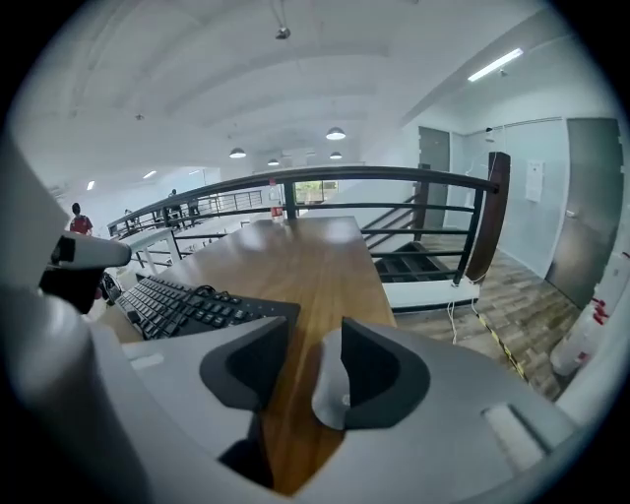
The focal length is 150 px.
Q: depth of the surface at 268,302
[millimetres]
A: 196 millimetres
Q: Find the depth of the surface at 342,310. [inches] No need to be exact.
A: 8 inches
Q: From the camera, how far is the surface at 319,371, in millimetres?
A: 134 millimetres
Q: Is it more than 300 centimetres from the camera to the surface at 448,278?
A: nope
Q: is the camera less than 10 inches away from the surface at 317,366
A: yep
